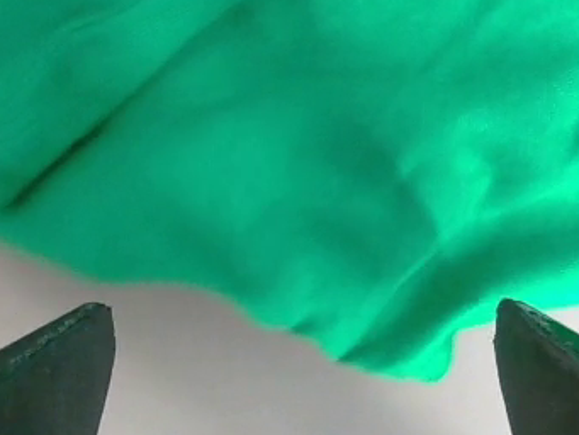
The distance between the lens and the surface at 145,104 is 15.0cm.
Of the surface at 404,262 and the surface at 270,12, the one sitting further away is the surface at 404,262.
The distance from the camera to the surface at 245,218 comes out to 16.6cm.
